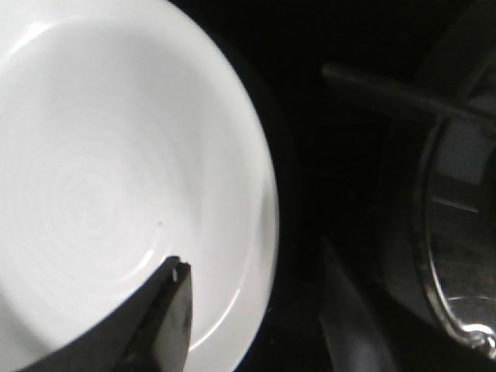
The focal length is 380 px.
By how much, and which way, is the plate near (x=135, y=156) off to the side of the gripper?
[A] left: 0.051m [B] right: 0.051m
[A] left: 0.051m
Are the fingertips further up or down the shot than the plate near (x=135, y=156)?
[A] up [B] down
[B] down
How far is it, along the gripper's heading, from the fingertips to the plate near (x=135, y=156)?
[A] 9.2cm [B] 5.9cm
[B] 5.9cm
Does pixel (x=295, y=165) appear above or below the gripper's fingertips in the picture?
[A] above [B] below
[A] above
